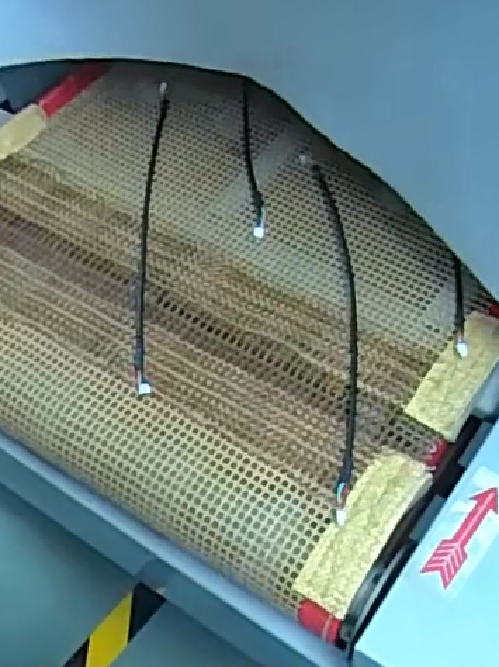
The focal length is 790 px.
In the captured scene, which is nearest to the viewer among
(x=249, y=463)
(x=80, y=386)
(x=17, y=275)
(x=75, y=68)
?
(x=249, y=463)

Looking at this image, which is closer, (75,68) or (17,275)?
(17,275)

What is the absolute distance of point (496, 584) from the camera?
1.176 feet

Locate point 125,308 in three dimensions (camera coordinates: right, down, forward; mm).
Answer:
(-75, -14, 491)

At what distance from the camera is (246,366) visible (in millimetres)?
456

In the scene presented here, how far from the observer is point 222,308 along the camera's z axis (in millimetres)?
485

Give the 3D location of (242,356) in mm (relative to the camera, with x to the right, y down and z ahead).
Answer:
(-4, 14, 461)

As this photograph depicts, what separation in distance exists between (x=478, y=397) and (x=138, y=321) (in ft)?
0.674

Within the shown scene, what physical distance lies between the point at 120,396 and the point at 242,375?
70mm

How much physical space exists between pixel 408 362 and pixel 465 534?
0.370 feet

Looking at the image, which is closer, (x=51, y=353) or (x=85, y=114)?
(x=51, y=353)

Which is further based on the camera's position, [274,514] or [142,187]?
[142,187]

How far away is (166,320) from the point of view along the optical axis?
482mm

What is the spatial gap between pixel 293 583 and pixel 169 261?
0.730 ft

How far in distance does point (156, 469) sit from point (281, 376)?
0.087 meters

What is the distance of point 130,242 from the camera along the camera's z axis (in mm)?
522

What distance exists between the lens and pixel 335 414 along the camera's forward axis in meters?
0.432

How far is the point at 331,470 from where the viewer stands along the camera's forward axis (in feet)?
1.351

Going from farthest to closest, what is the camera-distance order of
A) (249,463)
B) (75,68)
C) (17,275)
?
(75,68), (17,275), (249,463)

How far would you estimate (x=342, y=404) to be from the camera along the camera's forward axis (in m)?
0.434

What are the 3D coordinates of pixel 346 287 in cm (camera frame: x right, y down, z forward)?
(6.0, -2.8, 48.9)

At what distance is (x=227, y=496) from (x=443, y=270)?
19.6 cm

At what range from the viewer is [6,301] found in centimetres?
49.9
